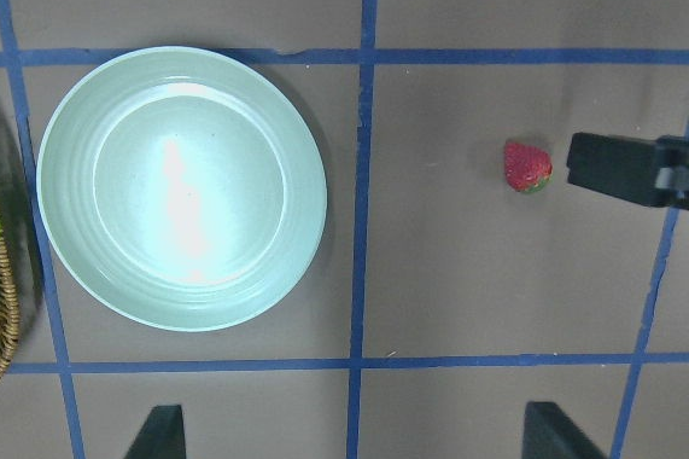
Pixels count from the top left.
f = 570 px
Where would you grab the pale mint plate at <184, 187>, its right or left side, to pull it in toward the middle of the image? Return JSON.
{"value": "right"}
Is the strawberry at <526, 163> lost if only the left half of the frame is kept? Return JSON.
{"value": "yes"}
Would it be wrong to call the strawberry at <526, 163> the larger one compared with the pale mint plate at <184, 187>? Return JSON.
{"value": "yes"}
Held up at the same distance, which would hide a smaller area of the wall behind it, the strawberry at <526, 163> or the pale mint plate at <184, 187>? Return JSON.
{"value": "the strawberry"}
